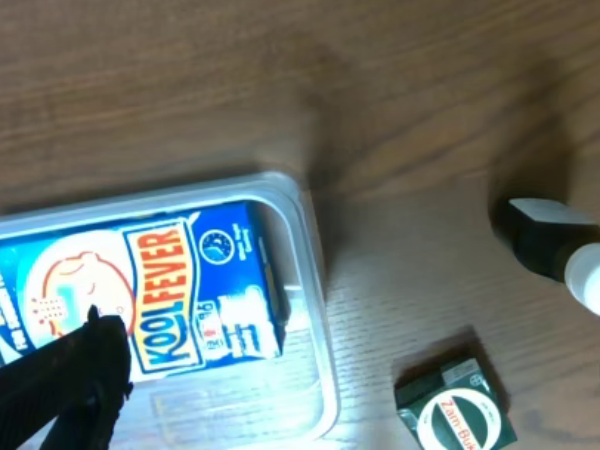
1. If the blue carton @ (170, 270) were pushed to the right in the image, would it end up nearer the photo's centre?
yes
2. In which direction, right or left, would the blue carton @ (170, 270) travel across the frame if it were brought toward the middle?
right
